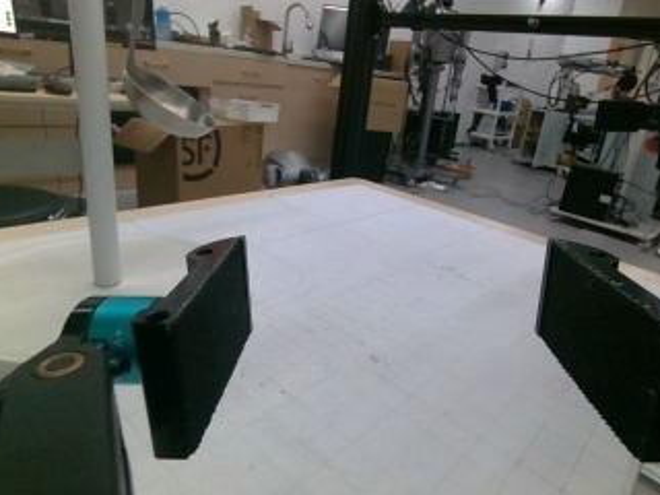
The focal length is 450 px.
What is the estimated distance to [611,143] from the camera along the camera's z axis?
10.432ft

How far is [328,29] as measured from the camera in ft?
11.24

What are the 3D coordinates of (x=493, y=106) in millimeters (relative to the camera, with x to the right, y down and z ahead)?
(1534, -1319, 4097)

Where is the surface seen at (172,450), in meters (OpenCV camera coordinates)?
(-0.025, 0.032, 0.072)

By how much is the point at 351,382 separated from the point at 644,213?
3142 mm

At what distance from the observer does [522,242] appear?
0.60 m

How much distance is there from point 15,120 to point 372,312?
232.9cm

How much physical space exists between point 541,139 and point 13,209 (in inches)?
148.95

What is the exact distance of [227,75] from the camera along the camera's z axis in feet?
8.80

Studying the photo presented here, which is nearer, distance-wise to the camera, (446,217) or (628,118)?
(628,118)

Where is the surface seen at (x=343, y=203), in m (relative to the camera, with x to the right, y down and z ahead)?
(0.021, -0.067, 0.675)

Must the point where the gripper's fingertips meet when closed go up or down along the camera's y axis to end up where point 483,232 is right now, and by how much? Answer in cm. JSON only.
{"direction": "up", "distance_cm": 2.9}

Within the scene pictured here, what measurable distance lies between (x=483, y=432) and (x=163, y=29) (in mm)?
3065

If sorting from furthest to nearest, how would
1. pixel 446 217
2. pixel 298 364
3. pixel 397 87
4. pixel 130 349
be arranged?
pixel 397 87, pixel 446 217, pixel 298 364, pixel 130 349

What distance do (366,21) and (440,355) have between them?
1.63m

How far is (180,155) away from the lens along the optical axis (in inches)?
71.01

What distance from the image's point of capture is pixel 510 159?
13.473ft

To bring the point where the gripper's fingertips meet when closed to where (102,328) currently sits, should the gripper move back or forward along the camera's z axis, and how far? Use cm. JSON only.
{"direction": "back", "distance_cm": 3.6}

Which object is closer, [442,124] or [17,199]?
[17,199]

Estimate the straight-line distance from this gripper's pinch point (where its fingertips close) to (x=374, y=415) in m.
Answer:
0.18

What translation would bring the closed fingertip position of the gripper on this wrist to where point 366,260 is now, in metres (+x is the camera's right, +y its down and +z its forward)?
(0.024, 0.007, 0.369)

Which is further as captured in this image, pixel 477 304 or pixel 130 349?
pixel 477 304

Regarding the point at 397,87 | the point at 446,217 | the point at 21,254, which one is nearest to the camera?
the point at 21,254

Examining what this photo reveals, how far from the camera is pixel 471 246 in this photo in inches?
21.95

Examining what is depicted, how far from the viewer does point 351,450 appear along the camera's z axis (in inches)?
9.56

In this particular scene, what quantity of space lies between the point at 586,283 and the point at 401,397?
0.712ft

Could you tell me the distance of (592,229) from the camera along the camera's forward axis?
2742mm
